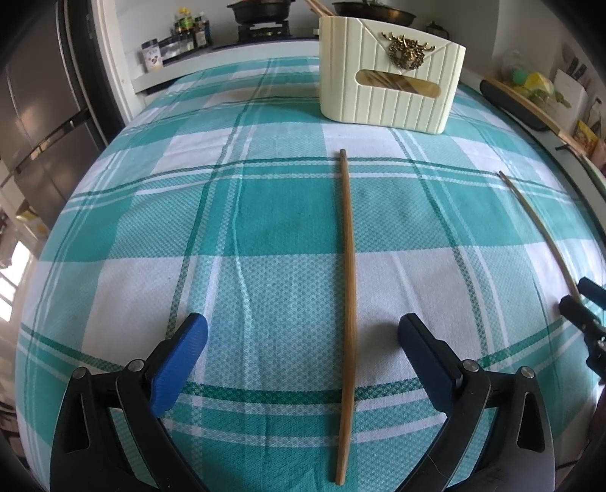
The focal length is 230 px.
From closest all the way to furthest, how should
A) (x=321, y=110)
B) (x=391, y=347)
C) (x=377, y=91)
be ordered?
1. (x=391, y=347)
2. (x=377, y=91)
3. (x=321, y=110)

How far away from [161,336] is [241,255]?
0.07 metres

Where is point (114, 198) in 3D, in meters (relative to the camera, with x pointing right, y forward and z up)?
(-0.189, 0.177, 0.053)

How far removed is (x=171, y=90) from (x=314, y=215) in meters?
0.55

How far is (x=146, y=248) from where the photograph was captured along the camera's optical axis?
0.462ft

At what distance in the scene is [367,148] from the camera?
201mm

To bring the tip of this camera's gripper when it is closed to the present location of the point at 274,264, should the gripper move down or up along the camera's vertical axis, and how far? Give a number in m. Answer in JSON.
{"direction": "up", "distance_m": 0.027}

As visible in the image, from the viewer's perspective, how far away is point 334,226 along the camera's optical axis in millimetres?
148

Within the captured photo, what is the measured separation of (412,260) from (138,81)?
32.27 inches

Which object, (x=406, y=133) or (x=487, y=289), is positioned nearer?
(x=487, y=289)

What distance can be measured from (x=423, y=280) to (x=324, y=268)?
2.36 inches

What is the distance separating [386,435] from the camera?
78 mm

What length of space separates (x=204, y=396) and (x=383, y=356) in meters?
0.09

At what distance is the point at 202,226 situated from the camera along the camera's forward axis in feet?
0.49

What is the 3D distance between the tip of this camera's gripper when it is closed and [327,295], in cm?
2.0

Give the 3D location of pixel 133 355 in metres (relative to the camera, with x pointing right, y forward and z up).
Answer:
(-0.096, 0.099, -0.061)

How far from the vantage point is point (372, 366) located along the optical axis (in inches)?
3.90

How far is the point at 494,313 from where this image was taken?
0.350 ft

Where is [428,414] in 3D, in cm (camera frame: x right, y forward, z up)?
(6.3, 8.1, -8.1)

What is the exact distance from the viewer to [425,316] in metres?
0.11

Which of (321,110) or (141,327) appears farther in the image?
(321,110)

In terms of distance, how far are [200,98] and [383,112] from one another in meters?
0.31

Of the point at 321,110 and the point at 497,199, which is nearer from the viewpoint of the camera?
the point at 497,199

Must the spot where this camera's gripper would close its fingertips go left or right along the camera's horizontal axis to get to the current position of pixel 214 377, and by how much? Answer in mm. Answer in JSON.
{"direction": "left", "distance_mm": 42}

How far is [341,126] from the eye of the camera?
0.744 ft

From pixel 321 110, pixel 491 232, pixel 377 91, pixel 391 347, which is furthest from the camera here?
pixel 321 110

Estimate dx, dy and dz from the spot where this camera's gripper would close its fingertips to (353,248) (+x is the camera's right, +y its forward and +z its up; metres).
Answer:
(0.032, 0.007, 0.036)
